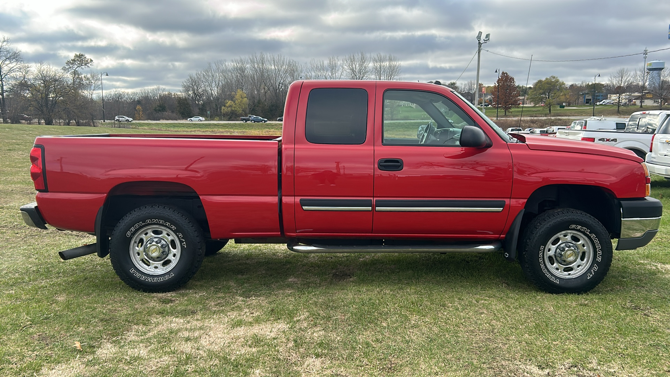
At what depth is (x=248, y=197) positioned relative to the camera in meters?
3.95

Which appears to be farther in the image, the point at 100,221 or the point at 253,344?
the point at 100,221

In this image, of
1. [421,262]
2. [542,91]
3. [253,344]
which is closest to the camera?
[253,344]

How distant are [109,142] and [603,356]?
422cm

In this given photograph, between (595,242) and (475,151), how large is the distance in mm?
1392

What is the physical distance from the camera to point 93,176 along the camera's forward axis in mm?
3902

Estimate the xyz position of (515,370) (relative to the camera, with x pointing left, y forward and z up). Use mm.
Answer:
(-1160, 2809, -1169)

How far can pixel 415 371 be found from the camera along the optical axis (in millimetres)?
2793

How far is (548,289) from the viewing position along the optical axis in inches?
159

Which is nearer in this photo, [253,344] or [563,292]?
[253,344]

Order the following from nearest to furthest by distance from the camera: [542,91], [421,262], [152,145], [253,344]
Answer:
[253,344] < [152,145] < [421,262] < [542,91]

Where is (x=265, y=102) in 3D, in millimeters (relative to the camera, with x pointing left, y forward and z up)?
(11655, 72938, 14315)

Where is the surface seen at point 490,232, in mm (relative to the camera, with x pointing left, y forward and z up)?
(-1452, 4082, -413)

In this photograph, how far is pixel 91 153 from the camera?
3.88 metres

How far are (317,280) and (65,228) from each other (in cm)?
244

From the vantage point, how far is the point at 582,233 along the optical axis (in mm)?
3994

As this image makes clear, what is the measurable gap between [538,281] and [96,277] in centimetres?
439

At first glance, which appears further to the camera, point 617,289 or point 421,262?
point 421,262

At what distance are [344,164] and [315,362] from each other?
171cm

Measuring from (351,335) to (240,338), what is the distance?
0.82 metres

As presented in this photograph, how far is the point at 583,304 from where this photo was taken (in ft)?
12.4

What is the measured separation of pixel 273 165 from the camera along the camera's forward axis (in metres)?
3.88

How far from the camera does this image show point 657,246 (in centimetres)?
556
